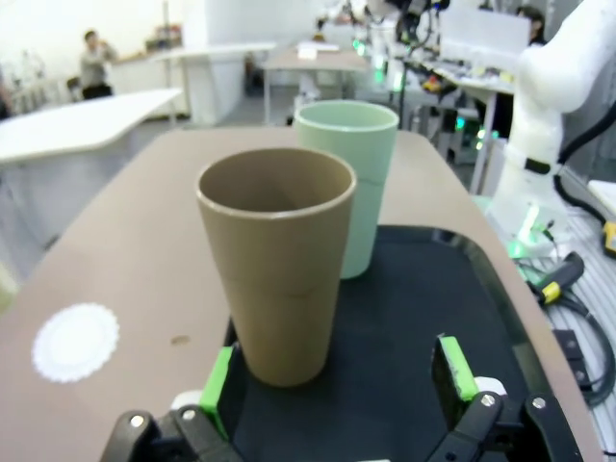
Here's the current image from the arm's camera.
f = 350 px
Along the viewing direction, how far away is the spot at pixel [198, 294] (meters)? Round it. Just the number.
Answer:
0.33
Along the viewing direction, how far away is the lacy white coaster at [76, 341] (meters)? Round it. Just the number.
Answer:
0.27
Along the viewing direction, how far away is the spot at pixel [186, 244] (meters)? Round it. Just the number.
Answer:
0.40
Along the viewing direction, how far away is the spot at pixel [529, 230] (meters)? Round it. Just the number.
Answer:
0.61
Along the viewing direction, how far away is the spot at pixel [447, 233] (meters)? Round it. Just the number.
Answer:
0.40
